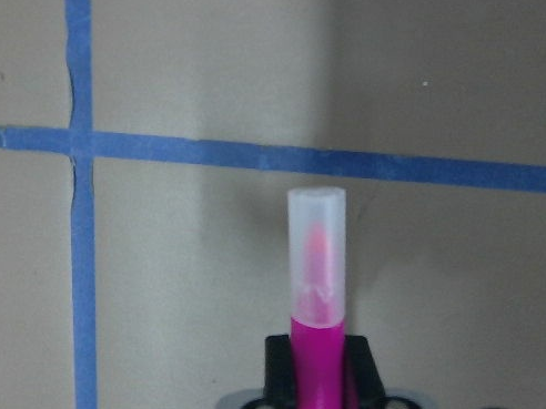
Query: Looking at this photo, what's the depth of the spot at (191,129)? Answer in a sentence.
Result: I'd say 197mm.
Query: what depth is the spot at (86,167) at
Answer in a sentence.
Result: The camera is 204mm from the spot at (86,167).
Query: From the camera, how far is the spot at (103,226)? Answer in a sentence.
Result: The spot at (103,226) sits about 211mm away.
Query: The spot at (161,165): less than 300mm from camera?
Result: Yes
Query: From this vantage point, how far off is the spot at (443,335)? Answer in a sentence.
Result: The depth is 209mm.
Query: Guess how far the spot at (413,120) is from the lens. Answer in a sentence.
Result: I'd say 188mm.
